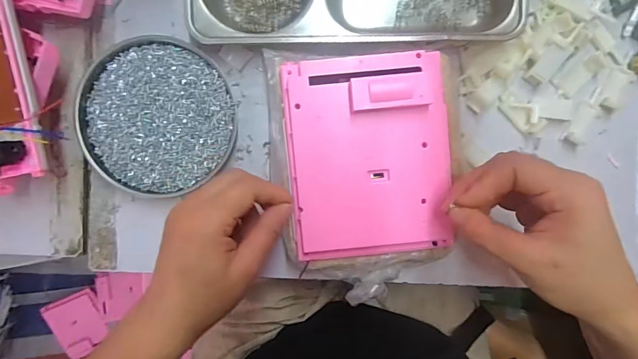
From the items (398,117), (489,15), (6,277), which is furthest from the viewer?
(6,277)

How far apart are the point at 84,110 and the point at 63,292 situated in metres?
0.95

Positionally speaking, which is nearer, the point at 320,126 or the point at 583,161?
the point at 320,126

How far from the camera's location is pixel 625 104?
0.37m

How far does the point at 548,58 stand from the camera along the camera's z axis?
13.69 inches

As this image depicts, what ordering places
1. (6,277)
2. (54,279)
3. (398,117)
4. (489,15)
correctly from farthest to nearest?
1. (54,279)
2. (6,277)
3. (489,15)
4. (398,117)

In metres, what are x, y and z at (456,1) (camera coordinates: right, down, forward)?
(0.126, -0.162, 0.361)

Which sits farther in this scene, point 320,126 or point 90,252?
point 90,252

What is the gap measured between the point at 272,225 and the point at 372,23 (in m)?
0.21

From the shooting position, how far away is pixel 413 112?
30.7 centimetres

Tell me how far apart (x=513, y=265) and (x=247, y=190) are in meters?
0.18

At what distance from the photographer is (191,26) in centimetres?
32.3

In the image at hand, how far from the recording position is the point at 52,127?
34.8 centimetres

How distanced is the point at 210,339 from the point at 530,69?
42.5 cm

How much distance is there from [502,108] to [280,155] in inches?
8.32

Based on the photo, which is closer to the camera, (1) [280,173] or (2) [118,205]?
(1) [280,173]

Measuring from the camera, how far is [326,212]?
31.9cm

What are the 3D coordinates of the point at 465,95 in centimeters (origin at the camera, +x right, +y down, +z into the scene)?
(13.5, -7.8, 36.7)

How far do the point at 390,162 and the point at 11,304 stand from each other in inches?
40.32

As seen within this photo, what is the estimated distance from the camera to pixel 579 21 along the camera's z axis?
1.112 ft

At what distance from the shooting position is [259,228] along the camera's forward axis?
281 millimetres

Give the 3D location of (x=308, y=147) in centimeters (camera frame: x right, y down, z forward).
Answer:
(-0.8, -2.5, 31.1)

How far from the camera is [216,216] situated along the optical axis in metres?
0.26
